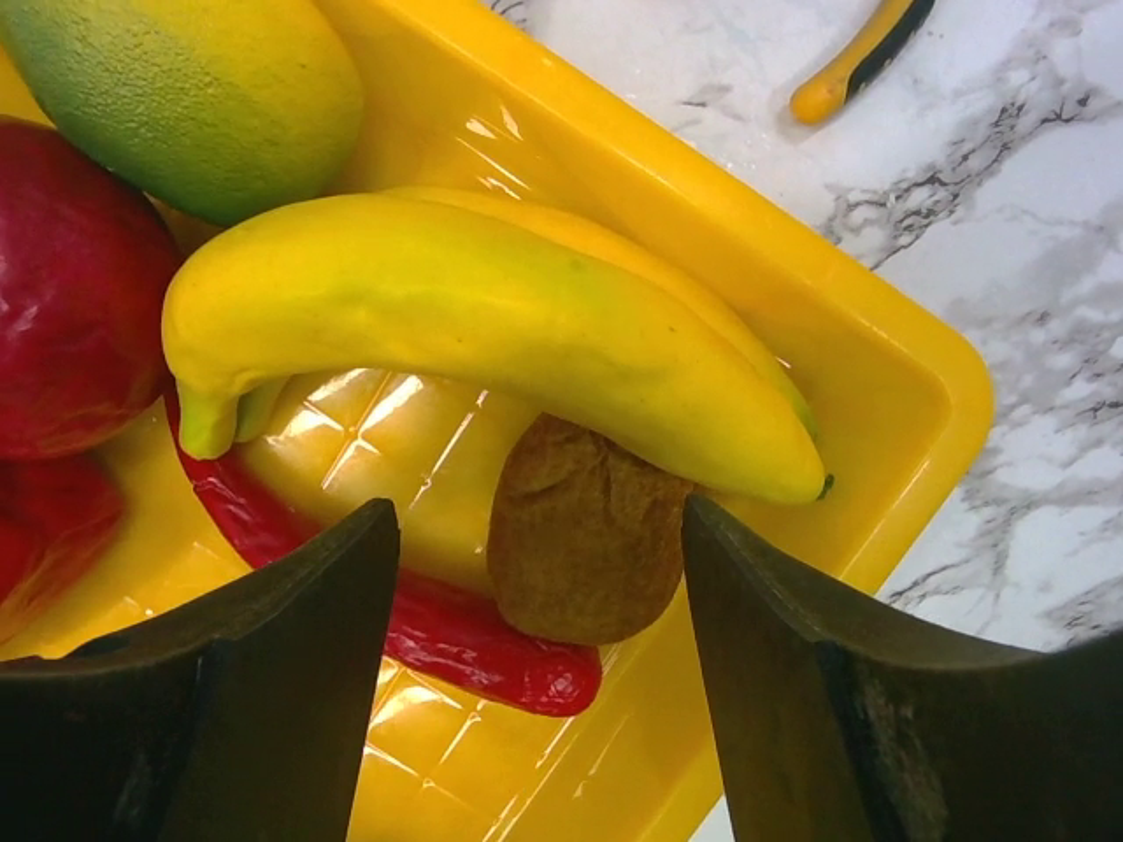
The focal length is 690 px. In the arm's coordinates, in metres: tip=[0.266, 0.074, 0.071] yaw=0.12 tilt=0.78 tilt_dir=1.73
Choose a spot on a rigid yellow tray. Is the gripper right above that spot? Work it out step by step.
Rigid yellow tray: at (474, 106)
Going straight down, the gripper lands at: (543, 500)
Gap right in the image ≈ -0.014 m
Gap up in the image ≈ 0.091 m
Image right, in the arm's axes = (cos(yaw), sin(yaw)) = (cos(0.12), sin(0.12)) = (0.993, 0.120)
Image up, in the arm's axes = (-sin(yaw), cos(yaw)) = (-0.120, 0.993)
Move = gap right × image right + gap up × image up = -0.014 × (0.993, 0.120) + 0.091 × (-0.120, 0.993) = (-0.025, 0.089) m
Goal = tip + move = (0.266, 0.074) + (-0.025, 0.089) = (0.241, 0.163) m
Distance to move = √((-0.025)² + 0.089²) = 0.092 m
Lined up (within 0.02 m)? 0.092 ≥ 0.02, so no
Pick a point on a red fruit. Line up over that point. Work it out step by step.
Red fruit: at (92, 258)
Going straight down, the gripper lands at: (543, 500)
Gap right in the image ≈ -0.090 m
Gap up in the image ≈ 0.055 m
Image right, in the arm's axes = (cos(yaw), sin(yaw)) = (cos(0.12), sin(0.12)) = (0.993, 0.120)
Image up, in the arm's axes = (-sin(yaw), cos(yaw)) = (-0.120, 0.993)
Move = gap right × image right + gap up × image up = -0.090 × (0.993, 0.120) + 0.055 × (-0.120, 0.993) = (-0.096, 0.044) m
Goal = tip + move = (0.266, 0.074) + (-0.096, 0.044) = (0.170, 0.118) m
Distance to move = √((-0.096)² + 0.044²) = 0.106 m
Lined up to begin with (within 0.02 m)? 0.106 ≥ 0.02, so no
